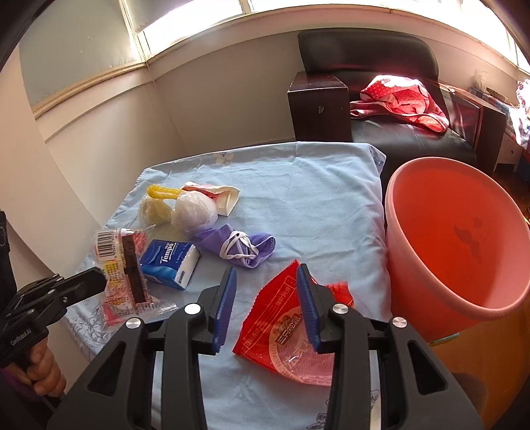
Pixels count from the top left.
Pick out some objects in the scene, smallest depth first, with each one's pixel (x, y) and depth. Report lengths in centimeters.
red plastic food bag: [273, 336]; 13.8 cm
blue tissue pack: [171, 264]; 20.6 cm
purple face mask: [244, 250]; 20.9 cm
yellow plastic strap: [155, 191]; 24.6 cm
red polka dot cloth: [407, 99]; 60.3 cm

